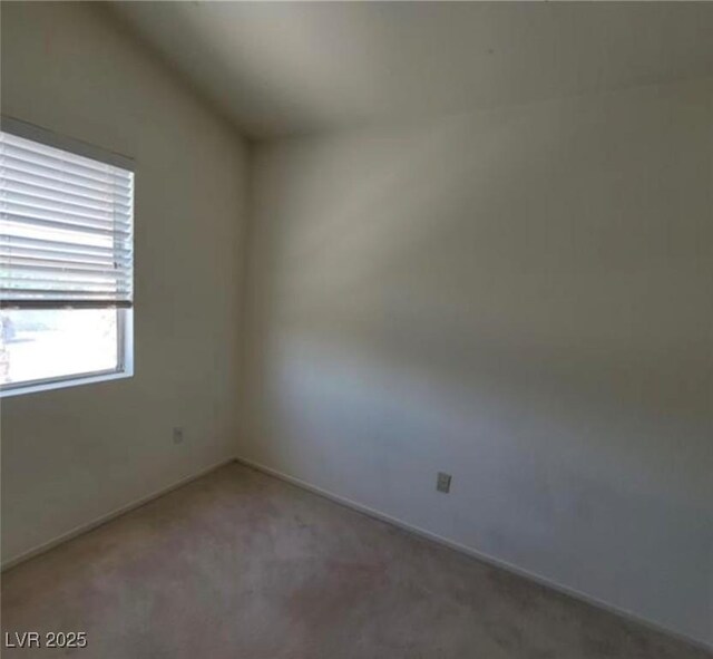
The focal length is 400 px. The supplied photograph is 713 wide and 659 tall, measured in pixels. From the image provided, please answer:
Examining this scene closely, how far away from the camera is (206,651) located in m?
1.53

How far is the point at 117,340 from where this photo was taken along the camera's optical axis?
2.31 meters

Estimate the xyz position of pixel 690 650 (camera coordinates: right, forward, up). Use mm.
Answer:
(1434, 1710, -1379)

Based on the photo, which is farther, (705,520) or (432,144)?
(432,144)

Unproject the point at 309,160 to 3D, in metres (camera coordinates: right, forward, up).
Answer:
(-0.32, 2.67, 1.14)

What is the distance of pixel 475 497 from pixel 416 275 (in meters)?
1.29

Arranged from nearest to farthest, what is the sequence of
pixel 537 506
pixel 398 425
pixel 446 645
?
pixel 446 645 → pixel 537 506 → pixel 398 425

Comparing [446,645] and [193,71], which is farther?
[193,71]

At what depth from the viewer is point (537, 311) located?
2000 millimetres

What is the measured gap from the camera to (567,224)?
75.1 inches

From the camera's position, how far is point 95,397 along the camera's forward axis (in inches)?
85.0

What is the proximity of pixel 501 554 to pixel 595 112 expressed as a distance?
7.40 feet

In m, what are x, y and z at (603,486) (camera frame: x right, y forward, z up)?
(1.17, 1.89, -0.74)

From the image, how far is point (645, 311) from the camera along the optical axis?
1.76m

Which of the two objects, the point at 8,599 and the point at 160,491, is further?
the point at 160,491

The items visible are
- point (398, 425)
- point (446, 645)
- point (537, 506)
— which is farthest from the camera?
point (398, 425)

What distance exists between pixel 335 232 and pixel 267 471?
1821mm

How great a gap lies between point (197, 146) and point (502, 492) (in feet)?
9.00

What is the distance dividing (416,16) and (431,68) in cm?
29

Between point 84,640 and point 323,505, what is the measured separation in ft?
4.48

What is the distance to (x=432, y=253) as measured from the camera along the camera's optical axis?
2.26 meters

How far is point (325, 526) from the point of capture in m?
2.38

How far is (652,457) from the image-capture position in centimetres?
178
